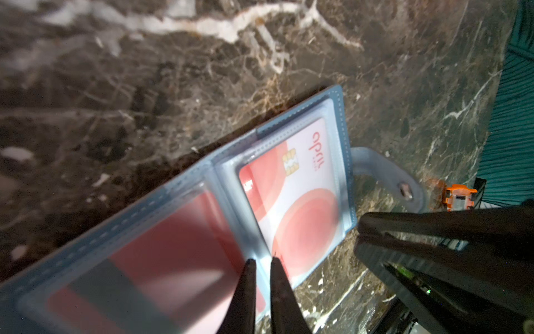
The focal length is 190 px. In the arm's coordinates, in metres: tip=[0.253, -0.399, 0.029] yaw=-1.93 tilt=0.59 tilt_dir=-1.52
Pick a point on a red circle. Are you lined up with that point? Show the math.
Red circle: pixel (308, 224)
Where the gripper would land: (256, 264)
Offset right in the picture: about 0.036 m
Offset up in the picture: about 0.010 m
Picture right, in the arm's axes = (cos(yaw), sin(yaw)) = (cos(-1.93), sin(-1.93)) = (-0.352, -0.936)
Picture up, in the arm's axes = (-sin(yaw), cos(yaw)) = (0.936, -0.352)
Move = offset right * picture right + offset up * picture up = 0.036 * (-0.352, -0.936) + 0.010 * (0.936, -0.352) = (-0.003, -0.037) m
Target = tip + move = (0.253, -0.399) + (-0.003, -0.037) = (0.250, -0.436) m
Length of the move = sqrt((-0.003)^2 + (-0.037)^2) = 0.037 m
Lined up (within 0.02 m)? 0.037 >= 0.02, so no
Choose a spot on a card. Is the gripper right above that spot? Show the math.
Card: pixel (288, 181)
Where the gripper would land: (256, 264)
Offset right in the picture: about 0.018 m
Offset up in the picture: about 0.039 m
Picture right, in the arm's axes = (cos(yaw), sin(yaw)) = (cos(-1.93), sin(-1.93)) = (-0.352, -0.936)
Picture up, in the arm's axes = (-sin(yaw), cos(yaw)) = (0.936, -0.352)
Move = offset right * picture right + offset up * picture up = 0.018 * (-0.352, -0.936) + 0.039 * (0.936, -0.352) = (0.030, -0.031) m
Target = tip + move = (0.253, -0.399) + (0.030, -0.031) = (0.283, -0.430) m
Length of the move = sqrt(0.030^2 + (-0.031)^2) = 0.043 m
Lined up (within 0.02 m)? 0.043 >= 0.02, so no
